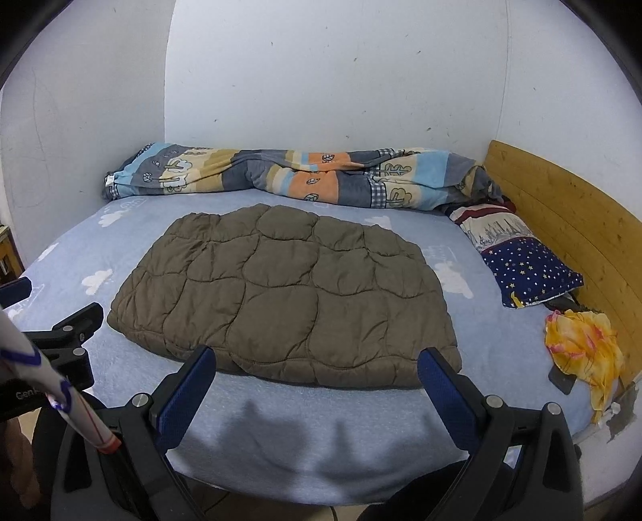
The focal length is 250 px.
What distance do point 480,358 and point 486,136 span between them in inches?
54.81

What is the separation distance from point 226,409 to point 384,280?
29.2 centimetres

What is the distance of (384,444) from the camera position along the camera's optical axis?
0.845 feet

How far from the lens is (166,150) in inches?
36.57

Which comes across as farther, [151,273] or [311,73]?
[311,73]

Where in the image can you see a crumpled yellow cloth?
(582,340)

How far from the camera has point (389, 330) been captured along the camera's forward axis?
309 millimetres

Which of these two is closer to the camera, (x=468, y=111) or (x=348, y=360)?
(x=348, y=360)

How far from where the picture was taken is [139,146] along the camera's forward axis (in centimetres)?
93.3

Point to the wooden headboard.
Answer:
(569, 216)

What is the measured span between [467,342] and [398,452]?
24.6cm

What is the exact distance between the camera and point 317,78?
954mm

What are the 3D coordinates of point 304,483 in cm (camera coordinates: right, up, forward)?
(-1.3, -24.5, 21.5)

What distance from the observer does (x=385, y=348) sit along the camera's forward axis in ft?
0.966

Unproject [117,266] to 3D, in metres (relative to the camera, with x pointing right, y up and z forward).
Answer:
(-0.490, 0.027, 0.459)

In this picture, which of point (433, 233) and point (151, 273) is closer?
point (151, 273)

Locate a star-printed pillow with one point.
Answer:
[530, 272]

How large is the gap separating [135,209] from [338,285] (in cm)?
85.4

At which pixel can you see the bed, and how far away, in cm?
(281,448), 24.7 cm

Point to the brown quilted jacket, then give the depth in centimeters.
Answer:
[281, 293], 32.1 centimeters

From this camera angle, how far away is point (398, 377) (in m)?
0.284

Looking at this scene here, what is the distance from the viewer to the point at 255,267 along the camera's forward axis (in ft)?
1.133
